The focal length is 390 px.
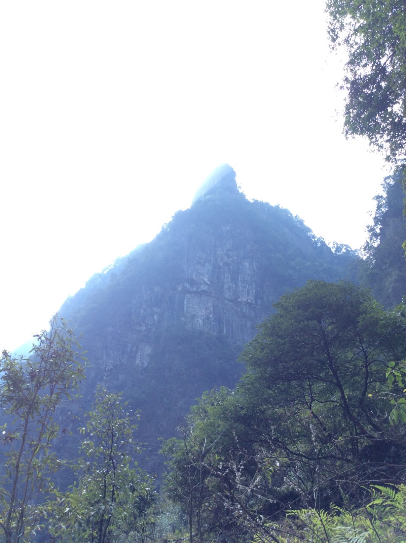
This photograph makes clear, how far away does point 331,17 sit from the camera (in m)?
7.96

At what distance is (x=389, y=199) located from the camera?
31.2 m

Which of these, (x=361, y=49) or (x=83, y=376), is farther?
(x=361, y=49)

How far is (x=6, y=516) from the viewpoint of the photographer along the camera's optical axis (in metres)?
3.14

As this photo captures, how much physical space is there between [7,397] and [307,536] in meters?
2.53

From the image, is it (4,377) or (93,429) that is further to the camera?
(93,429)

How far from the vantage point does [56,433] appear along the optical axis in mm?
3346

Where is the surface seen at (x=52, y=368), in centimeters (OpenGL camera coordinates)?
(-133, -85, -344)

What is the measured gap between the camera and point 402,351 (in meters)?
8.20

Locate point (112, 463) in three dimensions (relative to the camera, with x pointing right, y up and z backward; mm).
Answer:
(-985, -2088, -4262)

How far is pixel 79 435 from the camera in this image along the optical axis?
3547 cm

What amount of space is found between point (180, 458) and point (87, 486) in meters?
4.97

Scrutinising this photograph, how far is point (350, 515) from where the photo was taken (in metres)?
2.89

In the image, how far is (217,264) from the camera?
53438 millimetres

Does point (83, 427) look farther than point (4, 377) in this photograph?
Yes

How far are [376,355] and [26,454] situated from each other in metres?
7.97

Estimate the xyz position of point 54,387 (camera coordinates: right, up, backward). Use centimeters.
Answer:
(-131, -102, -345)

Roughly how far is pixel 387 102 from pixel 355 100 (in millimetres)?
812

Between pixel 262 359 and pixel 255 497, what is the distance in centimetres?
553

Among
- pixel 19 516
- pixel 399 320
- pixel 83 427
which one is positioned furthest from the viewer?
pixel 399 320

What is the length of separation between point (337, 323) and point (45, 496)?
26.4 ft

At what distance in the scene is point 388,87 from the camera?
739 centimetres

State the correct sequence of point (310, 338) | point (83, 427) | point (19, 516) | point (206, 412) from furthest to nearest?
point (206, 412)
point (310, 338)
point (83, 427)
point (19, 516)
